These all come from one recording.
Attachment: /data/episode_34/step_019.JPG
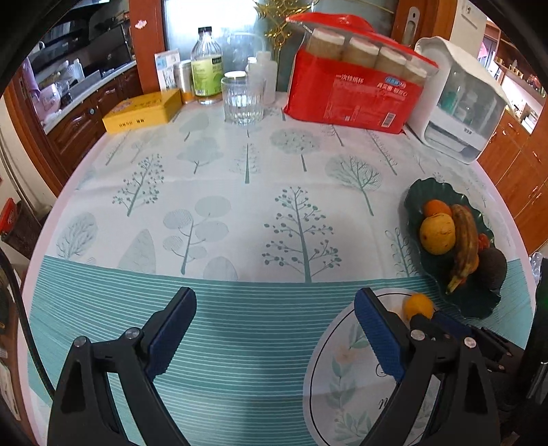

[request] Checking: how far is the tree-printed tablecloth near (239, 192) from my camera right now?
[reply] 10.3 inches
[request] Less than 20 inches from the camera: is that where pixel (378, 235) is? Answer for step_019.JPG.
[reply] Yes
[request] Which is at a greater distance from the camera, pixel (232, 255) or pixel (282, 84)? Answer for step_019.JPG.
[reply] Pixel (282, 84)
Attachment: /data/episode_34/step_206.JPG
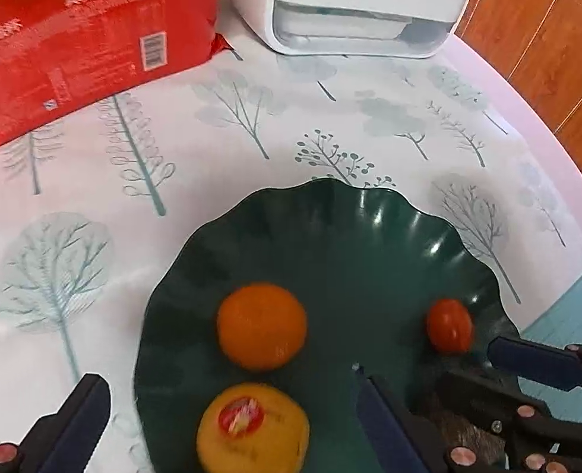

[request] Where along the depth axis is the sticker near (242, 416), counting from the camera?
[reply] 5.4 inches
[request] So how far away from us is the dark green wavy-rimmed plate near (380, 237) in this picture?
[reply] 9.5 inches
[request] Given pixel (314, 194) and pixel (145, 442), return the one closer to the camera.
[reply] Pixel (145, 442)
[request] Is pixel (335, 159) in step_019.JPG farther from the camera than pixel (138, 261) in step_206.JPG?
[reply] Yes
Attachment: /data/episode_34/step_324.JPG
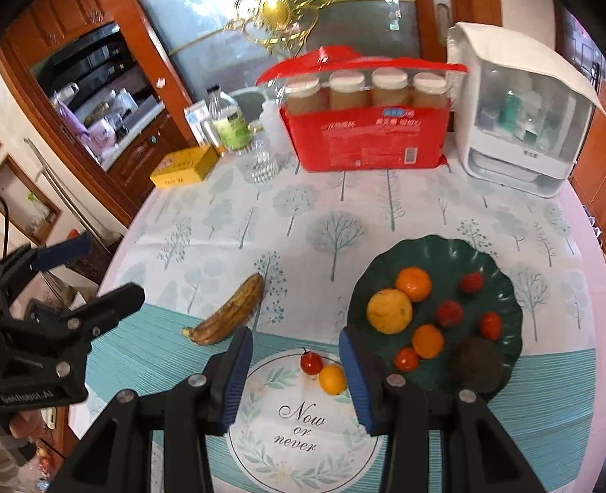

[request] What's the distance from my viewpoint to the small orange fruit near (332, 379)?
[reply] 9.8 inches
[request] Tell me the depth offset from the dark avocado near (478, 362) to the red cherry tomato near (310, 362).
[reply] 3.1 inches
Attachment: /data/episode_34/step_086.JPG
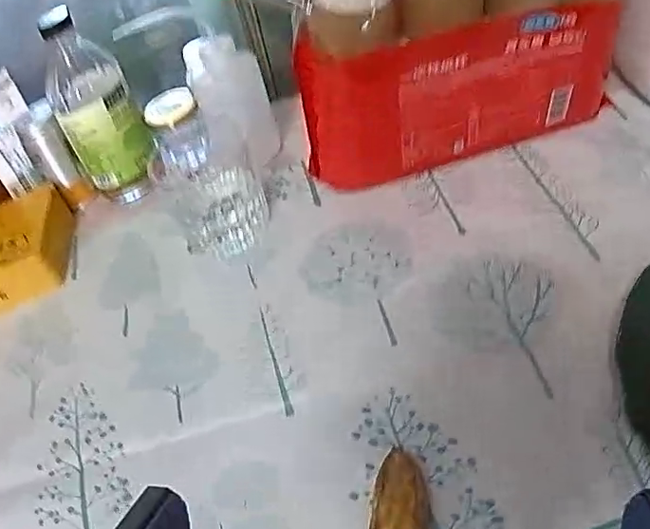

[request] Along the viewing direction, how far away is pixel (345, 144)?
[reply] 17.8 inches
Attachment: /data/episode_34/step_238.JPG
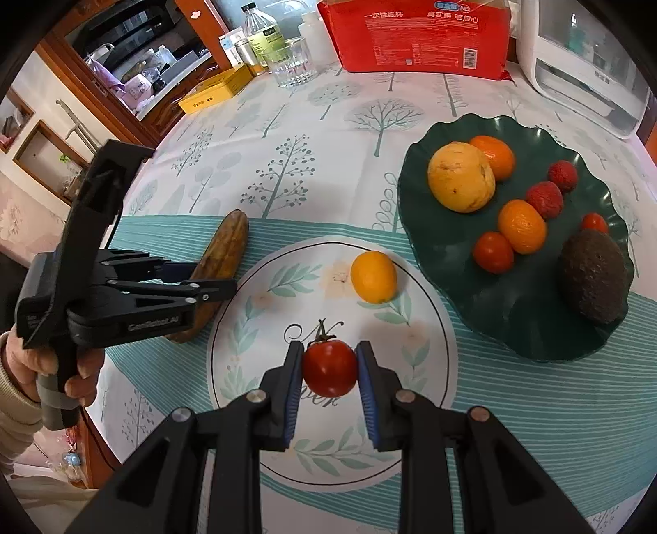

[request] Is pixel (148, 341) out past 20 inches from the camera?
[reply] No
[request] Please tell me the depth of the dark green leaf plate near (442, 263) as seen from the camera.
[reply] 6.1 inches
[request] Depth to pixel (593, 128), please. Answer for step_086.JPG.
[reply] 20.0 inches
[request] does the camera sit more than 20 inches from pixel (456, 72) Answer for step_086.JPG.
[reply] No
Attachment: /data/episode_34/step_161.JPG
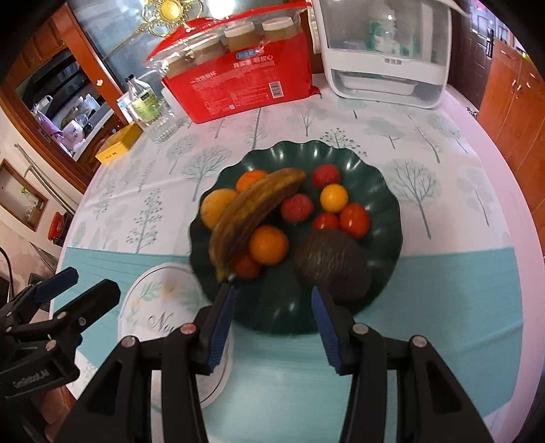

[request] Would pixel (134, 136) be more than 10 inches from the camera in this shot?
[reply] Yes
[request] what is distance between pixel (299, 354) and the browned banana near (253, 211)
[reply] 5.7 inches
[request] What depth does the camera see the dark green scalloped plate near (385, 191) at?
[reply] 8.1 inches
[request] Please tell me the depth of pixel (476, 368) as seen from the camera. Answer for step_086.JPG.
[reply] 14.7 inches
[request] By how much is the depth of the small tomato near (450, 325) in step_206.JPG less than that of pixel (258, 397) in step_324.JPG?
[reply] 2.9 inches
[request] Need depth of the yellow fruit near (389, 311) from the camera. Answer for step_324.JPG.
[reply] 9.9 inches
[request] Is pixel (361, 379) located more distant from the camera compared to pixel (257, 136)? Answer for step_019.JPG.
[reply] No
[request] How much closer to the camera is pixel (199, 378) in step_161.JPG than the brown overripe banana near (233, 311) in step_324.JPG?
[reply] 5.4 inches
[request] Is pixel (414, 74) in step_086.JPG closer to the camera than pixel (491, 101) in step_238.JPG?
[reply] No
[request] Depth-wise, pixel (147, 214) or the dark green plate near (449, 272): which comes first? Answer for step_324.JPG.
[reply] The dark green plate near (449, 272)
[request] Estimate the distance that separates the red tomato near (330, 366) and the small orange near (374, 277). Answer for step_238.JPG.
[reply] 2.9 inches
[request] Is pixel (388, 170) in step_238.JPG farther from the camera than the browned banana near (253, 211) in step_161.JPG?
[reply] Yes
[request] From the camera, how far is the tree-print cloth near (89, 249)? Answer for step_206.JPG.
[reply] 8.5 inches
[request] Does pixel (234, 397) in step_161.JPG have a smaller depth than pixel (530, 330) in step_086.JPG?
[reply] Yes
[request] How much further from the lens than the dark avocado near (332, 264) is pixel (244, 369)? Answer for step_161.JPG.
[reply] 1.0 inches
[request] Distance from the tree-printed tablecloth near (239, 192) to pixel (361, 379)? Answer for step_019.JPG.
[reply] 10.0 inches
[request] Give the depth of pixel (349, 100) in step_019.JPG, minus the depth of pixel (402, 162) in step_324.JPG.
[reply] -4.1 inches
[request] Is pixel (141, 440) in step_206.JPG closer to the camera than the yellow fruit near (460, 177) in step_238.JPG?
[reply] No
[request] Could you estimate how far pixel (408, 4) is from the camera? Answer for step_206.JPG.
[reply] 12.0 inches
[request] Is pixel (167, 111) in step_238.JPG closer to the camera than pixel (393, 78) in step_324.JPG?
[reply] No
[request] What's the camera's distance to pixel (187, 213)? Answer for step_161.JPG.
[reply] 11.6 inches
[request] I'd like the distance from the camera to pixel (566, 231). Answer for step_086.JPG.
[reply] 17.1 inches
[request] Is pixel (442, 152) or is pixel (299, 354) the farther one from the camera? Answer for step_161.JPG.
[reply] Pixel (442, 152)
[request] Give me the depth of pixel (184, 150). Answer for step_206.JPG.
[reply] 10.6 inches
